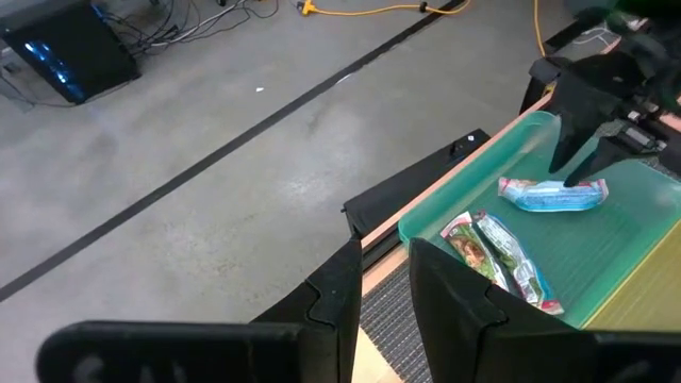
For the spot at (x=123, y=136) and the spot at (x=454, y=252), how much farther from the camera is the first (feet)? 4.6 feet
Say which is more distant from the camera: the spot at (x=586, y=113) or the spot at (x=617, y=193). The spot at (x=617, y=193)
Tell me the distance from the camera to the spot at (x=264, y=102). [feet] 5.9 feet
how far away is the spot at (x=301, y=100) from the camera in this shot
[feet] 5.8 feet
what is distance of the spot at (x=150, y=194) to the camera
[feet] 5.1 feet
